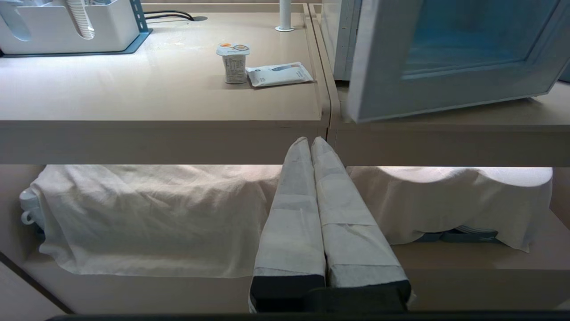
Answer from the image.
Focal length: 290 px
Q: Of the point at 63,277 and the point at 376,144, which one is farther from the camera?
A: The point at 63,277.
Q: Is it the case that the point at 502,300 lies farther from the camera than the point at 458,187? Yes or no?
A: Yes.
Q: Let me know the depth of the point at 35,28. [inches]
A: 25.5 inches.
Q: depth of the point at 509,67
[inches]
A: 18.9 inches.
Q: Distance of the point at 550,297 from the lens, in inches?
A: 36.0 inches.
